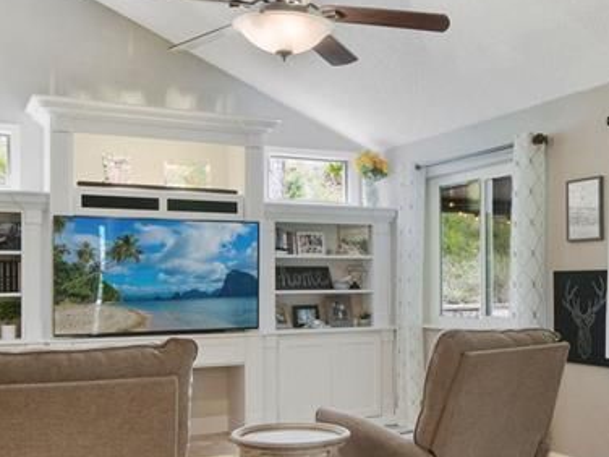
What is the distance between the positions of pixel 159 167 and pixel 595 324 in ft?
12.0

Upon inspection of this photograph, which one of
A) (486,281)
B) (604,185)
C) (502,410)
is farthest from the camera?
(486,281)

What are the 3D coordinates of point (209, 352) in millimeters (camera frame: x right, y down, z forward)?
(-683, 932, 6506)

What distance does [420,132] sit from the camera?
6.62 meters

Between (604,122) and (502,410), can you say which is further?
(604,122)

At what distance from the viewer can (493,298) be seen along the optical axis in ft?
20.5

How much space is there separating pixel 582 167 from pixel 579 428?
5.22 ft

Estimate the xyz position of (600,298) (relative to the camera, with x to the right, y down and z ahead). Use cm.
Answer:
(173, 41, 479)

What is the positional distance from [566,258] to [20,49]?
421 cm

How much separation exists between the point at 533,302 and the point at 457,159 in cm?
143

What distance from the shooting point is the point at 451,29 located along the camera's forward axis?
5.01 m

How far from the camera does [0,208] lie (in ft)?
20.1

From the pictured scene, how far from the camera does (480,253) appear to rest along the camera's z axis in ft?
20.8

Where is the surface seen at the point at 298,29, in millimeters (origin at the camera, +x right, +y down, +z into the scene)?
(-10, -805, 3510)

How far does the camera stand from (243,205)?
6673 millimetres

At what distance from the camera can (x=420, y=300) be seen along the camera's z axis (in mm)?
6683

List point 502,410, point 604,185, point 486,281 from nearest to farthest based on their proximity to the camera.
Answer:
point 502,410 → point 604,185 → point 486,281

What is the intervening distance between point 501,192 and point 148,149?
278cm

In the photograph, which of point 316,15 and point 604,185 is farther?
point 604,185

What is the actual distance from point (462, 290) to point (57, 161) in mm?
3089

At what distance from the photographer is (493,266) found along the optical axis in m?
6.25

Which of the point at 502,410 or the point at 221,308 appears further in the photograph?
the point at 221,308

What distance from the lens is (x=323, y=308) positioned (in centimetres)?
723
